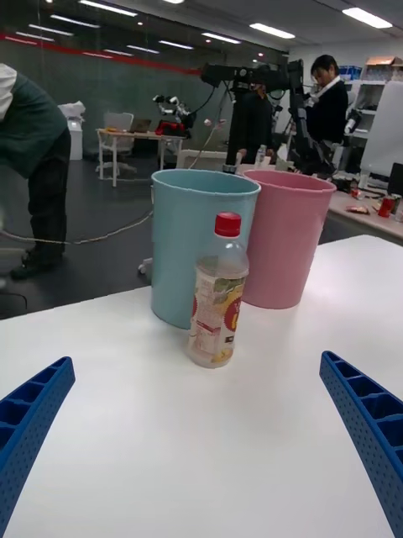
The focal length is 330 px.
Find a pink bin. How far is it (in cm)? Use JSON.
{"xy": [285, 236], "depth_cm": 54.1}
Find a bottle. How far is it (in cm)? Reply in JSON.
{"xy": [218, 294], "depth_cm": 40.2}
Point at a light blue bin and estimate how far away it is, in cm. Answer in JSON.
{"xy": [196, 243], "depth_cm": 45.6}
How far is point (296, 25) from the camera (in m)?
6.18
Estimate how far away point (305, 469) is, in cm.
32.3
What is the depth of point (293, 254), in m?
0.56
